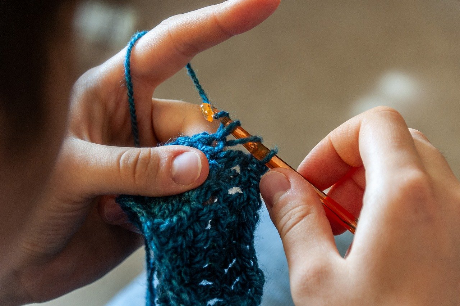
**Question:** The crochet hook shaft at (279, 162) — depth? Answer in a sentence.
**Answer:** Seen from the camera, the crochet hook shaft at (279, 162) lies at a depth of 18.5cm.

